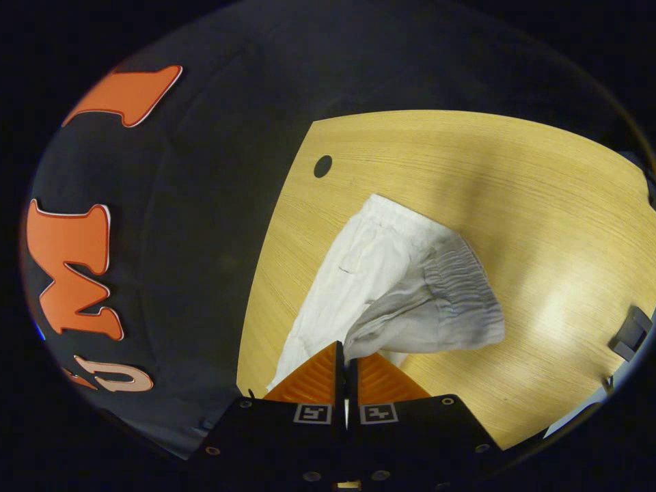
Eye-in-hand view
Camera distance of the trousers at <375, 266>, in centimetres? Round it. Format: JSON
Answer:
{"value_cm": 29}
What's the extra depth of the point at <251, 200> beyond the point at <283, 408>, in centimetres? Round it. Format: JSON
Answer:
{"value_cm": 46}
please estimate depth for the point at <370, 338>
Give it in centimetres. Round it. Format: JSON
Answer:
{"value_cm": 13}
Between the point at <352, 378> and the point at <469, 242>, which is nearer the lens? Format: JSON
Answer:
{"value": "point at <352, 378>"}
